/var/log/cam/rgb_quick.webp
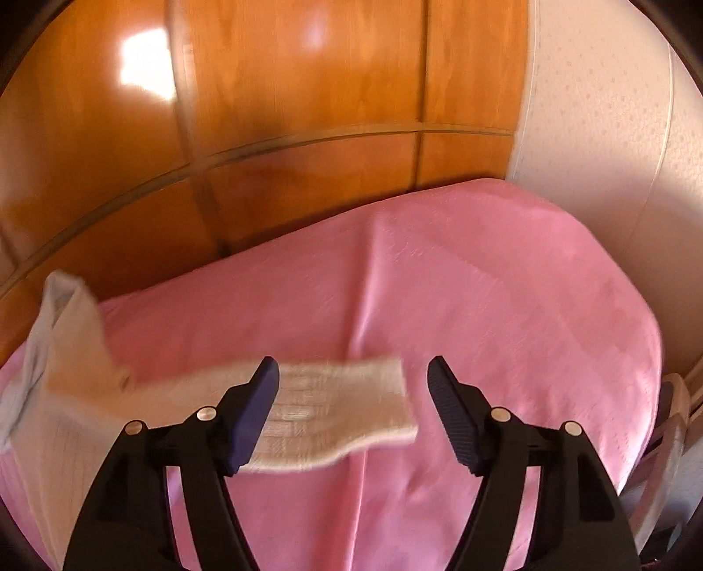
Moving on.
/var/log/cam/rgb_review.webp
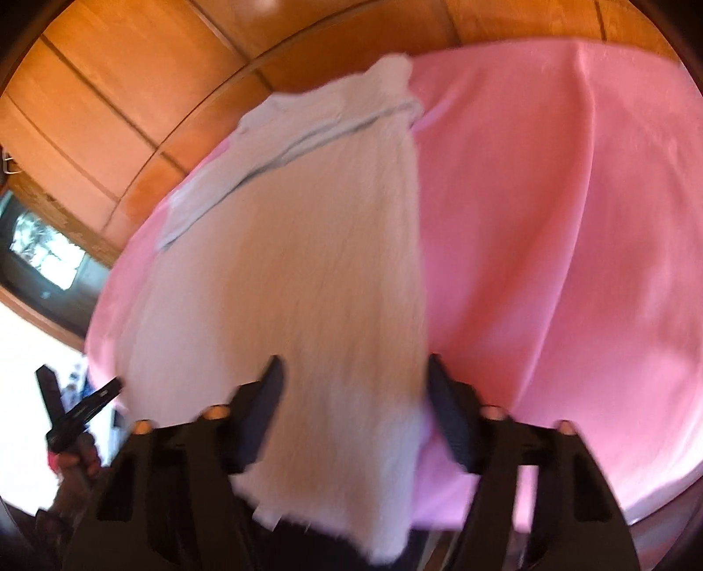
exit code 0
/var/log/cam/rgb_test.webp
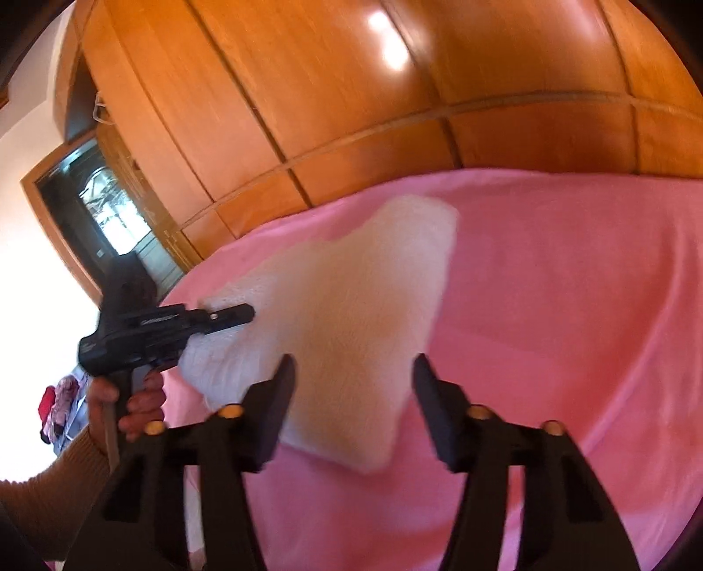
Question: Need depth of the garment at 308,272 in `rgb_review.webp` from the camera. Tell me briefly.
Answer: Estimated at 18.0 centimeters.

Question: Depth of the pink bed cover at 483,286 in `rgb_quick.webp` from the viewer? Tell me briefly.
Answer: Around 31.3 centimeters.

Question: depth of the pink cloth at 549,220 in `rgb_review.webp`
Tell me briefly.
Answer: Roughly 11.5 centimeters.

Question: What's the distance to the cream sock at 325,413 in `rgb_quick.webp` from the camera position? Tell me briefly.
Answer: Depth: 21.4 centimeters.

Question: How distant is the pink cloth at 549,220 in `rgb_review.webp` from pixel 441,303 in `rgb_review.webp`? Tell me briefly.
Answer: About 7.9 centimeters apart.

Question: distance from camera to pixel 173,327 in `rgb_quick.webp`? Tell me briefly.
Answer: I'd say 27.5 centimeters.

